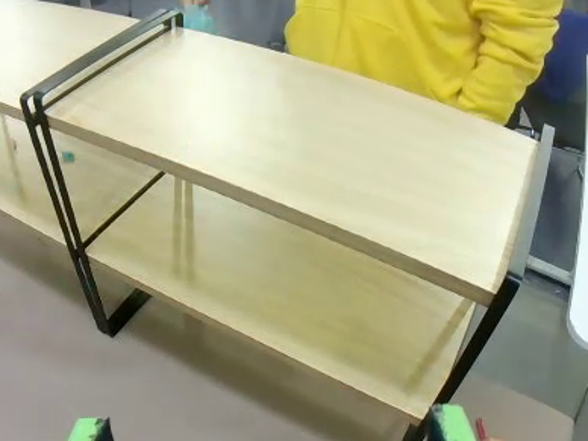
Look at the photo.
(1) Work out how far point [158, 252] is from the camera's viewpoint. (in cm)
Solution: 57.8 centimetres
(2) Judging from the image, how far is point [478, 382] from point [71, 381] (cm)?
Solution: 52.1 centimetres
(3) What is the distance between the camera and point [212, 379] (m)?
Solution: 0.648 metres
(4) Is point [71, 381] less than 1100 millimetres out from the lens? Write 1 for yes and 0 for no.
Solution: 1
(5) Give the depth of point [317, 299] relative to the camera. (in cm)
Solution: 54.7 centimetres
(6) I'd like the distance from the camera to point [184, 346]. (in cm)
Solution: 67.8 centimetres
